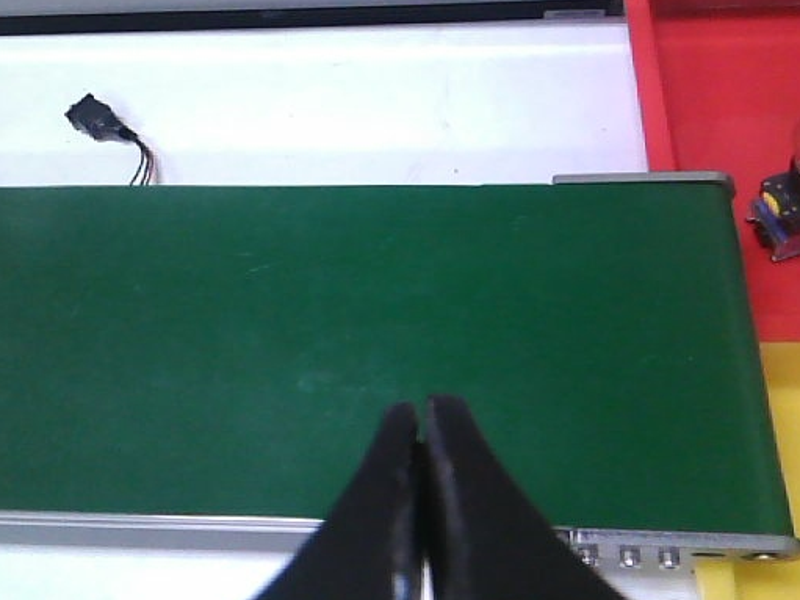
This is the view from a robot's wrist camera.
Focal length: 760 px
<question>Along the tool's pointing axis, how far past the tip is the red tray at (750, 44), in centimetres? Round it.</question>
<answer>37</answer>
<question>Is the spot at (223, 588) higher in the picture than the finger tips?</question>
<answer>no</answer>
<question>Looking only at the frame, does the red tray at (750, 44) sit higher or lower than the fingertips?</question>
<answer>higher</answer>
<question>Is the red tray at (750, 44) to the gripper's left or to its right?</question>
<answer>right</answer>
